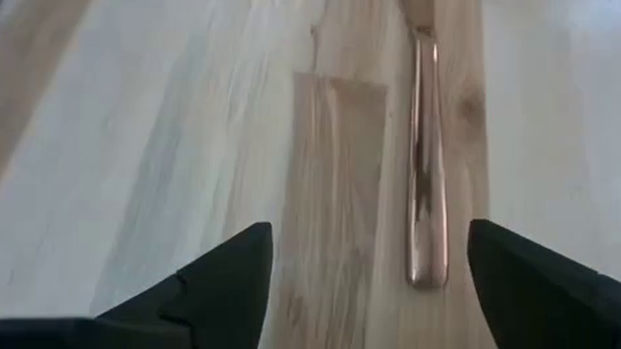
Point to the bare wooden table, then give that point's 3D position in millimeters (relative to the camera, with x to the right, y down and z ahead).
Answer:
(175, 123), at (-53, -20, 172)

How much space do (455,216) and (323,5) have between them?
117mm

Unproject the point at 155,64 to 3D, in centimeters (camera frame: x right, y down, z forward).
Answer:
(-6.4, -4.6, 18.3)

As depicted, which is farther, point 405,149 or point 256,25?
point 256,25

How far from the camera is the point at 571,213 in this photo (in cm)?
16.8

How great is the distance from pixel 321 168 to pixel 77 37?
11.8 centimetres

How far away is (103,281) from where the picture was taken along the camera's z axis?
146 mm

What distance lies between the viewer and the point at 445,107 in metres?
0.19

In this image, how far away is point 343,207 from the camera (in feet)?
0.53

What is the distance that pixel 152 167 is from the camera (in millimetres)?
164

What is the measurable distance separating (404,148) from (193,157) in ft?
0.27

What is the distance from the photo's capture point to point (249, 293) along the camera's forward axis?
0.09m

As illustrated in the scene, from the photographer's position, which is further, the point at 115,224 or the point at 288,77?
the point at 288,77

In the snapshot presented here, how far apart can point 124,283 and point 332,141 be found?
0.09 m

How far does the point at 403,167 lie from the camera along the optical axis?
0.17m

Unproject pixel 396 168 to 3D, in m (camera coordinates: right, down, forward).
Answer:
(0.035, -0.002, 0.171)

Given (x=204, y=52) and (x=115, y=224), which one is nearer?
(x=115, y=224)

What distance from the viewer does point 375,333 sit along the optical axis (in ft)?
0.48
